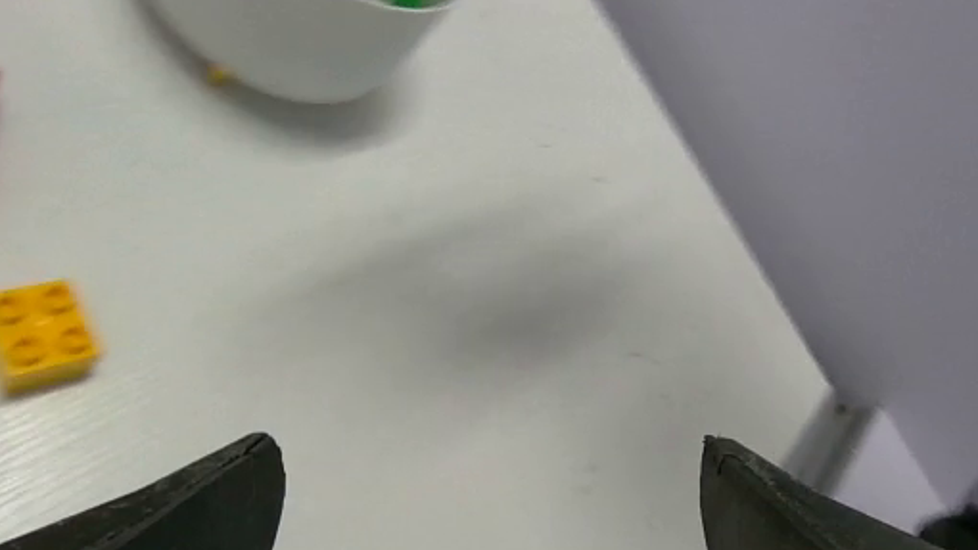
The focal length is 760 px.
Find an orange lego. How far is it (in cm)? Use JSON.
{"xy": [37, 338], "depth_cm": 26.0}
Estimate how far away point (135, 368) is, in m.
0.299
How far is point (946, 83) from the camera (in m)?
0.593
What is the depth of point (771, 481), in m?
0.114
